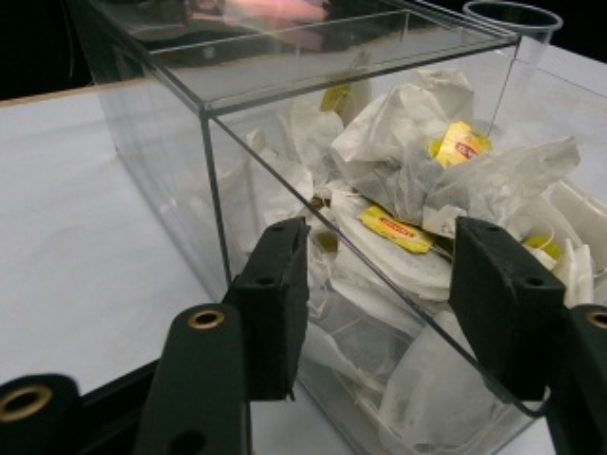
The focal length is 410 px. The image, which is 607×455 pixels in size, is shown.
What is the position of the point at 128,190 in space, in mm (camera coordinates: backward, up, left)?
(-273, 23, 111)

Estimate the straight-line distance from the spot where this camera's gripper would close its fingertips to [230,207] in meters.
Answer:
0.05

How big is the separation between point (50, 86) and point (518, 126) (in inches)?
65.25

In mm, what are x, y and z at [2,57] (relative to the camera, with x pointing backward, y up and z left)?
(-1414, 547, 962)

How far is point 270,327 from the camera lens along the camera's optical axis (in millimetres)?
75

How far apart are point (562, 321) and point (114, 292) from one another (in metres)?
0.20

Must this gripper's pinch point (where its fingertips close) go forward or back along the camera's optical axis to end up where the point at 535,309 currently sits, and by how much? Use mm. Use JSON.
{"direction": "back", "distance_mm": 44}

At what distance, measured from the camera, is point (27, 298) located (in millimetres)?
208

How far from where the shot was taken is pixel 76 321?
198 millimetres

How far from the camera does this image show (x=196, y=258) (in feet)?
0.67

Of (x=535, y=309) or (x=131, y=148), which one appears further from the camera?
(x=131, y=148)

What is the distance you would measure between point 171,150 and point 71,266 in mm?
104

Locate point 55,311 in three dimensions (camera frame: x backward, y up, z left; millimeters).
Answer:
(-203, -40, 115)

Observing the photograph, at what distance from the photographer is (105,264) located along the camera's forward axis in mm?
225

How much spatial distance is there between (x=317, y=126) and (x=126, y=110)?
0.10 m

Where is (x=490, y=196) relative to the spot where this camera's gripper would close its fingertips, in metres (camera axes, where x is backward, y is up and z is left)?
(-0.048, 0.020, -0.055)

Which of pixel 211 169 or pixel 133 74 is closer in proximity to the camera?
pixel 211 169

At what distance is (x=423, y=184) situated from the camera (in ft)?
0.54

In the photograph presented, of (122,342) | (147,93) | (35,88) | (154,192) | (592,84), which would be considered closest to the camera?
(147,93)

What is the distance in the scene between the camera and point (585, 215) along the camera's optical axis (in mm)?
165

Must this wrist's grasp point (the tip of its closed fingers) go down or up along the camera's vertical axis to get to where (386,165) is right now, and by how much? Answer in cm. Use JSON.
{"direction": "up", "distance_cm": 3.3}

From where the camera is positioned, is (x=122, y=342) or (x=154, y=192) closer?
(x=122, y=342)

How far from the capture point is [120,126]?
24.4 centimetres

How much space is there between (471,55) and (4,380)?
24.1 cm

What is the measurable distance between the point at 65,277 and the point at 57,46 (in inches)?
58.84

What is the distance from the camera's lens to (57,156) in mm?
300

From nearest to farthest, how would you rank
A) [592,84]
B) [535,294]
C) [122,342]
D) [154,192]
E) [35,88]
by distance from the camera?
[535,294] < [122,342] < [154,192] < [592,84] < [35,88]
